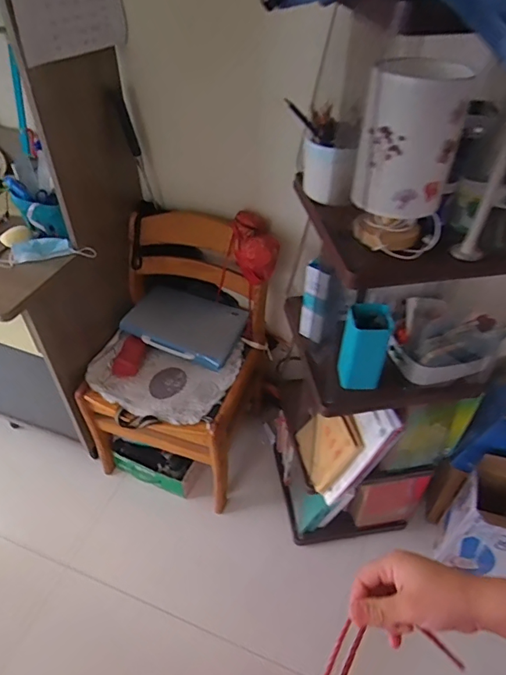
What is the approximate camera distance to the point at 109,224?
123.7 cm

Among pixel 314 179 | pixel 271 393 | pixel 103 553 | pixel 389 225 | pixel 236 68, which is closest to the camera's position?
pixel 389 225

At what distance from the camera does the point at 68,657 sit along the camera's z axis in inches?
45.63

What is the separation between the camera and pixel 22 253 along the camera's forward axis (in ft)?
3.760

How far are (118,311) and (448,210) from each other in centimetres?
98.0

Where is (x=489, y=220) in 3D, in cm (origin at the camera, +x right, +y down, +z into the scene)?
(35.8, -17.8, 69.7)

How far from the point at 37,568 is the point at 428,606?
1281mm

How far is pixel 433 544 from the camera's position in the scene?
4.801 ft

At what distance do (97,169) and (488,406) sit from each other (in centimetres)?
114.3

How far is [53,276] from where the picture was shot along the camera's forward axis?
111.8 cm

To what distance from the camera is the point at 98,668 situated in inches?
45.34

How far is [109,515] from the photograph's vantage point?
149.5 cm

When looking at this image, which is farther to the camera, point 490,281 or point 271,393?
point 271,393

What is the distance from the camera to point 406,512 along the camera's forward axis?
1410mm

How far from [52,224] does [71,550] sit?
0.967 meters

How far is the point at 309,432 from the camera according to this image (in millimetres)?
1195

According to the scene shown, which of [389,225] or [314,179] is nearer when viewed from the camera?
[389,225]

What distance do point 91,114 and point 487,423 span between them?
1.229 metres

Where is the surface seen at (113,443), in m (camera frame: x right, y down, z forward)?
(-0.454, 0.342, 1.491)

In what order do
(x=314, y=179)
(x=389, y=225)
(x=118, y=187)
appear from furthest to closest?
(x=118, y=187) → (x=314, y=179) → (x=389, y=225)

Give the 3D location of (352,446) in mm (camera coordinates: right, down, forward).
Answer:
(224, 244, 1030)

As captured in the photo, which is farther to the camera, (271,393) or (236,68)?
(271,393)

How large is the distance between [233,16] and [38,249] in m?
0.694
